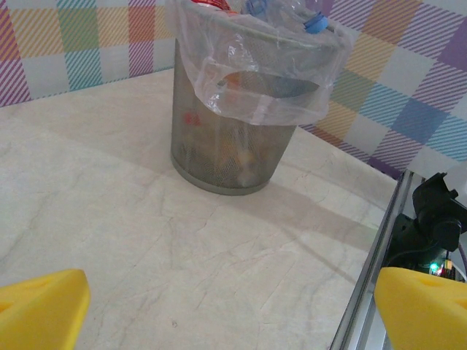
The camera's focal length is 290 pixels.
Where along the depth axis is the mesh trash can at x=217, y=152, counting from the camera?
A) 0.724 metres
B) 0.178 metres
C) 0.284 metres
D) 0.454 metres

D

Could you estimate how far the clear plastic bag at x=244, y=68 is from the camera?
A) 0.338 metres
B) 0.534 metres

A

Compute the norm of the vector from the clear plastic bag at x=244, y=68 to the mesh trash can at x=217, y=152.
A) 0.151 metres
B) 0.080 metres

A

